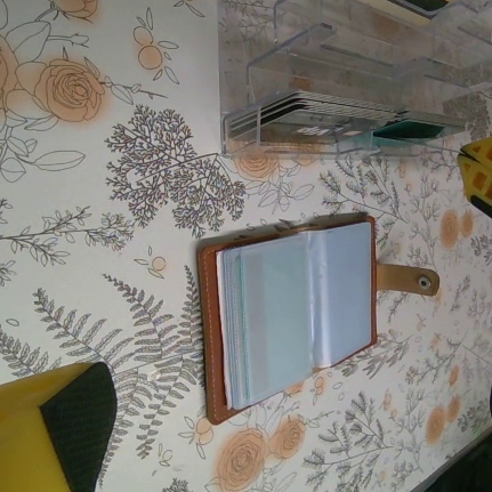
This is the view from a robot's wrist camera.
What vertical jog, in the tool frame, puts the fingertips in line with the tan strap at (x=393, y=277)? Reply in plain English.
Move the gripper 5.0 inches down.

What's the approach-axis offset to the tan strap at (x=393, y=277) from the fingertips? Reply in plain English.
Approximately 9.1 inches.

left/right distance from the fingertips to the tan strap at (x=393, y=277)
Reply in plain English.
Roughly 3.0 inches to the right.

